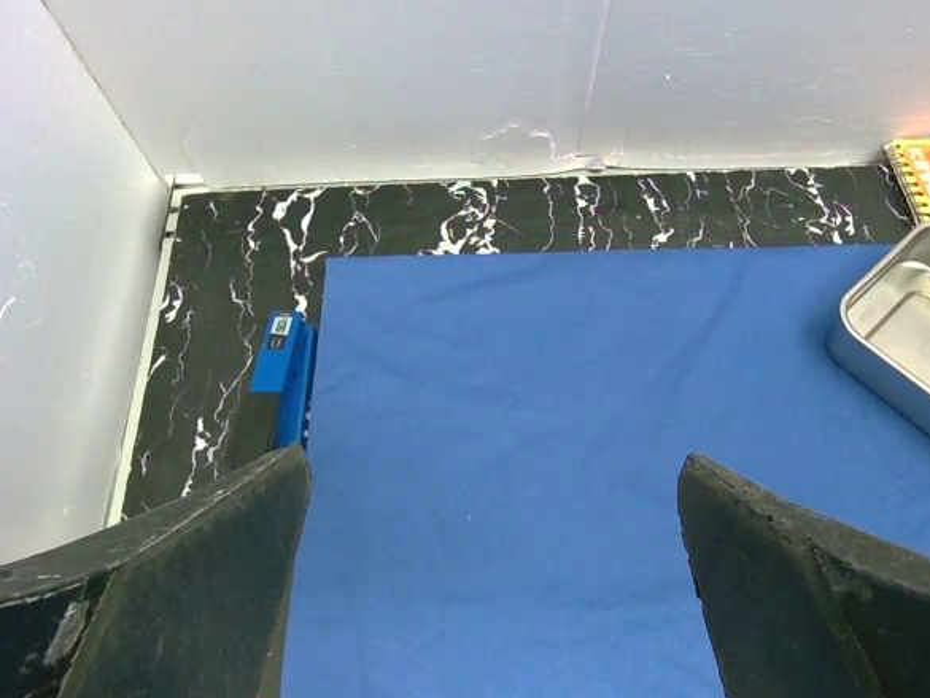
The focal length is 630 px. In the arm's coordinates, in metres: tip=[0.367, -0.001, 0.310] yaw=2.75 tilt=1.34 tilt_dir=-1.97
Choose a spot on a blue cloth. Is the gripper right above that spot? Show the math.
Blue cloth: at (496, 603)
Going straight down, the gripper lands at: (479, 615)
Offset right in the picture ~ 0.012 m
Offset up in the picture ~ 0.007 m
Picture right, in the arm's axes = (cos(yaw), sin(yaw)) = (cos(2.75), sin(2.75)) = (-0.924, 0.382)
Picture up, in the arm's axes = (-sin(yaw), cos(yaw)) = (-0.382, -0.924)
Move = offset right * picture right + offset up * picture up = 0.012 * (-0.924, 0.382) + 0.007 * (-0.382, -0.924) = (-0.014, -0.002) m
Target = tip + move = (0.367, -0.001) + (-0.014, -0.002) = (0.353, -0.003) m
Length of the move = sqrt((-0.014)**2 + (-0.002)**2) = 0.014 m
Lined up (within 0.02 m)? 0.014 < 0.02, so yes
